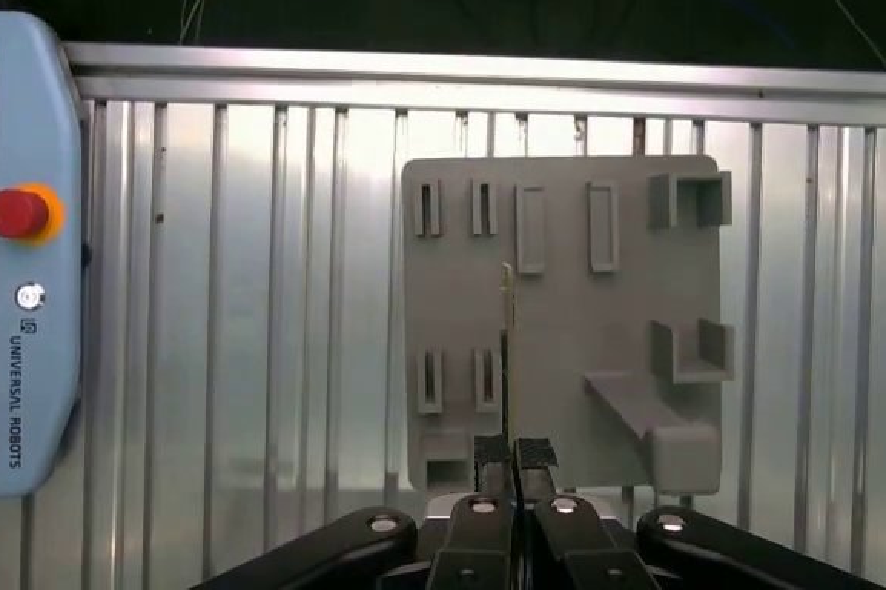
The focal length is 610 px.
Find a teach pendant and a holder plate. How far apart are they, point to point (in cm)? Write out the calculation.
Teach pendant: pixel (29, 268), depth ≈ 36.3 cm
Holder plate: pixel (568, 312), depth ≈ 39.8 cm
Offset across the image ≈ 33.2 cm
Depth offset = 39.8 - 36.3 = 3.5 cm
Straight-line distance = sqrt(offset across the image^2 + depth offset^2) = sqrt(33.2^2 + 3.5^2) = 33.4 cm
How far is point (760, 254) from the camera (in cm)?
41.0
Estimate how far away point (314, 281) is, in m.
0.403
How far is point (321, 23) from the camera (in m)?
1.239
